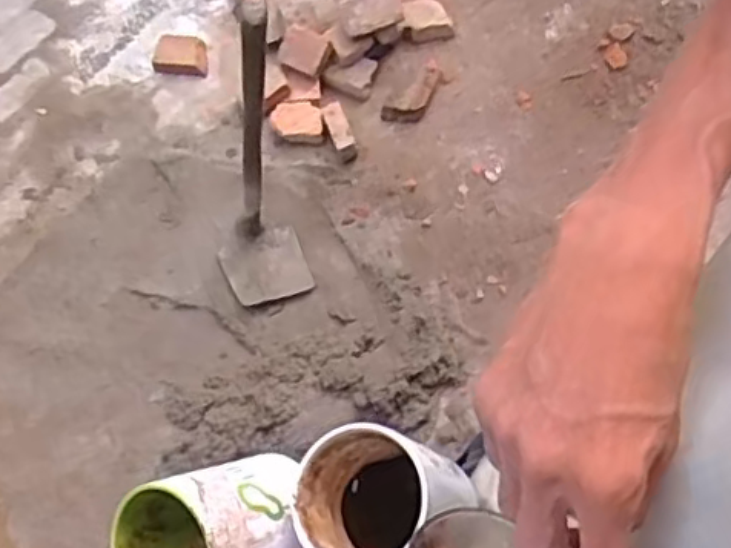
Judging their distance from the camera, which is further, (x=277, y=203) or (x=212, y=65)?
(x=212, y=65)

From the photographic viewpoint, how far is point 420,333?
176.8 centimetres

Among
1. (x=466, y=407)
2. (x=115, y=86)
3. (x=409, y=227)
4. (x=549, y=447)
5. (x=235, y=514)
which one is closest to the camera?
(x=549, y=447)

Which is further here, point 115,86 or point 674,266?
point 115,86

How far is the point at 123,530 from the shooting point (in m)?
0.481

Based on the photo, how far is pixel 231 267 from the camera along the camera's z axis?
1853mm

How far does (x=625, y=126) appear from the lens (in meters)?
2.020

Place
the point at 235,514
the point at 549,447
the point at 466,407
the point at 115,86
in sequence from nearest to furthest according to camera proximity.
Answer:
the point at 549,447, the point at 235,514, the point at 466,407, the point at 115,86

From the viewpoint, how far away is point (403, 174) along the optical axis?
77.45 inches

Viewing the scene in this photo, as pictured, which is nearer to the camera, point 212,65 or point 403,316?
point 403,316

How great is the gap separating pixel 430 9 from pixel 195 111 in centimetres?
62.2

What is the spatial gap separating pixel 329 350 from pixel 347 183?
435 mm

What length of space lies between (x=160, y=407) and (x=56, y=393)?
216 millimetres

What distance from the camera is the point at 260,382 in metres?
1.682

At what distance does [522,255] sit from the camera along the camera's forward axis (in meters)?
1.875

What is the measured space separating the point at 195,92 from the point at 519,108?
0.779m

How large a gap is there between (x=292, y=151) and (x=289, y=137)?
3.4cm

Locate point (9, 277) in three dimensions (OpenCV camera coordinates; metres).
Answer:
(-0.767, 0.007, 1.862)

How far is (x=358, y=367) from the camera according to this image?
66.27 inches

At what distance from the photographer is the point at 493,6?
216.7 cm

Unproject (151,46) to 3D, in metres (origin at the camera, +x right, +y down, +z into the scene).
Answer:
(-0.540, -0.571, 2.199)

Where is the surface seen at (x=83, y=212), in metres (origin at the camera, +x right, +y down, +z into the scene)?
(-0.632, -0.137, 1.941)

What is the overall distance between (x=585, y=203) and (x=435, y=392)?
4.522 feet
